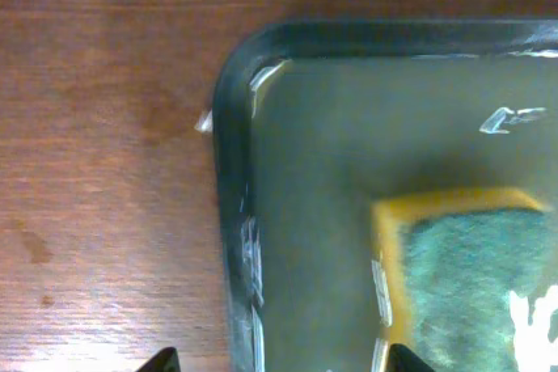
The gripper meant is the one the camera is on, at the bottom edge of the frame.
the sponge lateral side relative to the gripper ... right
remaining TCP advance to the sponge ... 6 cm
